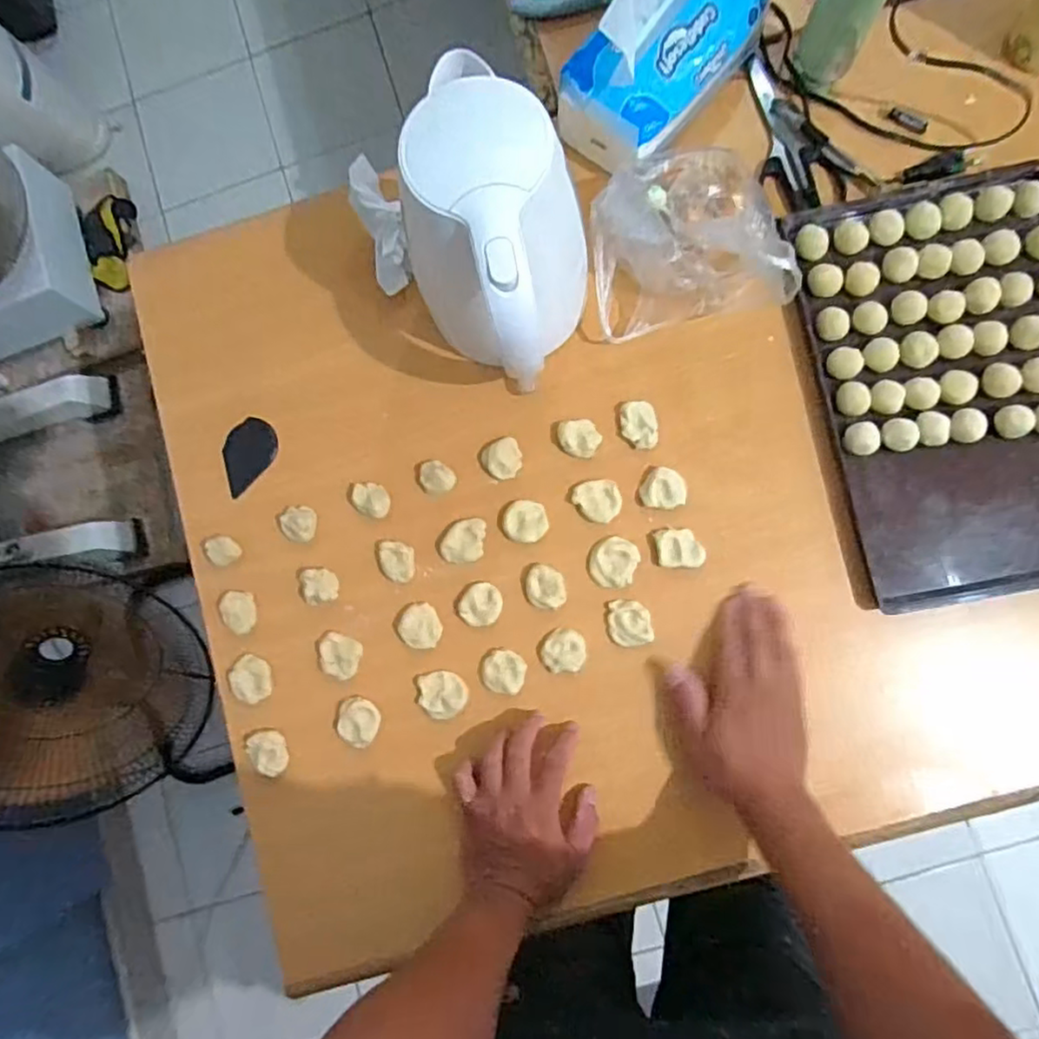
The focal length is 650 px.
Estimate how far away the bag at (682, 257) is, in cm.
59.2
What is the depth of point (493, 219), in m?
0.457
